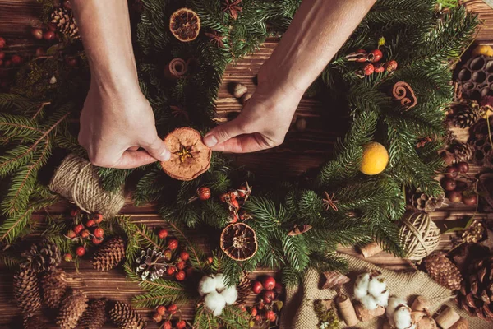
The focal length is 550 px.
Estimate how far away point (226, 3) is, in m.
0.762
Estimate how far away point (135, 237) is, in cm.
83.6
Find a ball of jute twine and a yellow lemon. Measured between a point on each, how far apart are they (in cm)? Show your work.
Ball of jute twine: at (85, 187), depth ≈ 79.0 cm
Yellow lemon: at (374, 159), depth ≈ 74.9 cm
Gap across the image ≈ 41.1 cm
Depth gap = 79.0 - 74.9 = 4.1 cm
Straight-line distance = √(gap across the image² + depth gap²) = √(41.1² + 4.1²) = 41.3 cm
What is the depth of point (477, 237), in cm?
90.2
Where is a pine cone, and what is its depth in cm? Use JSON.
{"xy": [27, 291], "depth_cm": 81.9}
